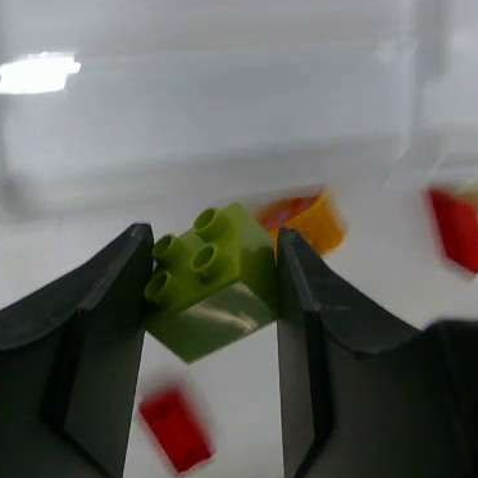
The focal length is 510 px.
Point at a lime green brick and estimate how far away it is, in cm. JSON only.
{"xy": [212, 286], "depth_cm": 12.0}
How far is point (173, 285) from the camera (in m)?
0.128
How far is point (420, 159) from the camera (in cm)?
34.8
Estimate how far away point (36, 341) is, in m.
0.064
